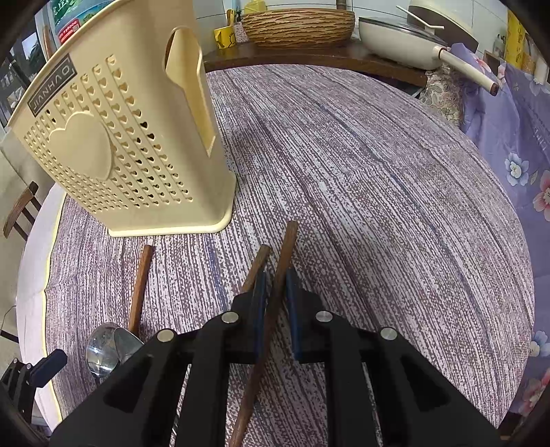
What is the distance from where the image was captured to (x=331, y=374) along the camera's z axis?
0.164 feet

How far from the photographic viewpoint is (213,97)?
29.4 cm

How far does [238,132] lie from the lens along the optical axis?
21.8 centimetres

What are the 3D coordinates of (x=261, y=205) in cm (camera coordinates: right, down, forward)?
(-1.0, -1.3, 16.2)

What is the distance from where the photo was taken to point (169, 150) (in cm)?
9.0

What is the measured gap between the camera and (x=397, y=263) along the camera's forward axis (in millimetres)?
125

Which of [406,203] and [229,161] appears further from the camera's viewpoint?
[229,161]

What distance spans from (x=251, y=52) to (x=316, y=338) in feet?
2.429

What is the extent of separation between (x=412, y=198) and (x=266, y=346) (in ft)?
0.525

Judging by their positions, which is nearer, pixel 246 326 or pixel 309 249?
pixel 246 326

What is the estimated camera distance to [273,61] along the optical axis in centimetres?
46.6

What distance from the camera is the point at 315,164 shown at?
18.2 cm

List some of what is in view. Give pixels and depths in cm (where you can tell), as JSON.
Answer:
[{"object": "white pan", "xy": [398, 41]}, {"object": "cream perforated utensil holder", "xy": [113, 147], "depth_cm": 8.2}, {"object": "single brown chopstick", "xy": [139, 285], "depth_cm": 13.0}, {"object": "yellow cup", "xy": [225, 35]}, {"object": "woven basket", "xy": [299, 22]}]

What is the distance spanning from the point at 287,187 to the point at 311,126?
0.317 ft

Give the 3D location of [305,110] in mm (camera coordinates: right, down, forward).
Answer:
(39, -140, 237)

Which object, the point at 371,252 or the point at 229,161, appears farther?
the point at 229,161

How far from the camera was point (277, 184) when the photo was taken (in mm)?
173

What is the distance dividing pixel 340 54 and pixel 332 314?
626 mm
